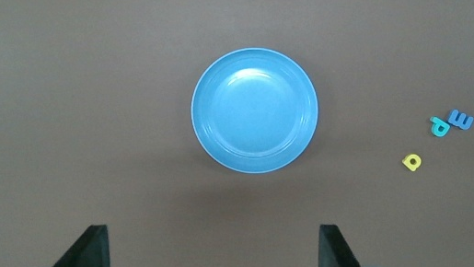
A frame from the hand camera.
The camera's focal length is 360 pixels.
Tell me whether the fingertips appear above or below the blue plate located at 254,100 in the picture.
below
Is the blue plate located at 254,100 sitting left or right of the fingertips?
right
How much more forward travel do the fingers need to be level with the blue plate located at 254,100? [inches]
~16.3 in
